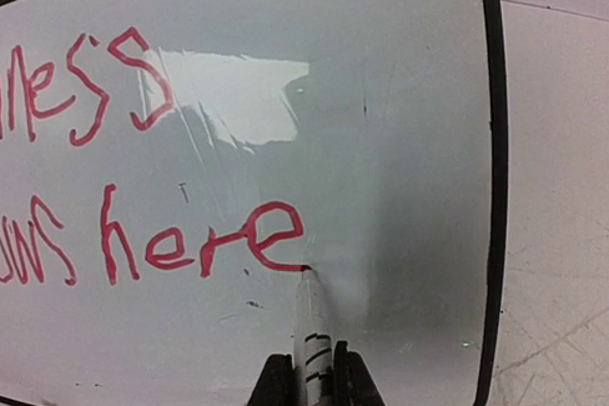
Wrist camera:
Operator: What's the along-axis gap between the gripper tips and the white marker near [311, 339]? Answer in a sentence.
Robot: In the gripper's forward direction, the gap from the tips to the white marker near [311, 339] measures 0.5 centimetres.
